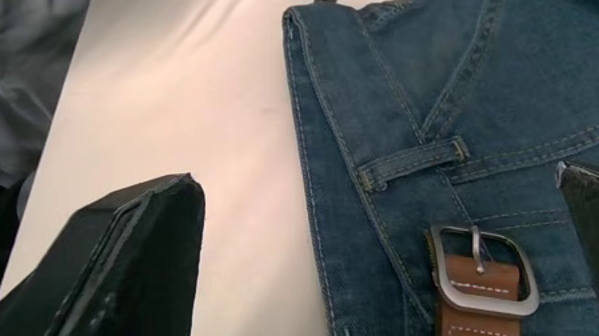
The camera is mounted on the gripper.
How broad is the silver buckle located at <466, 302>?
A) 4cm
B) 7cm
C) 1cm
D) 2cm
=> A)
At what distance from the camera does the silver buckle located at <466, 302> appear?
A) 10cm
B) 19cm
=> B)
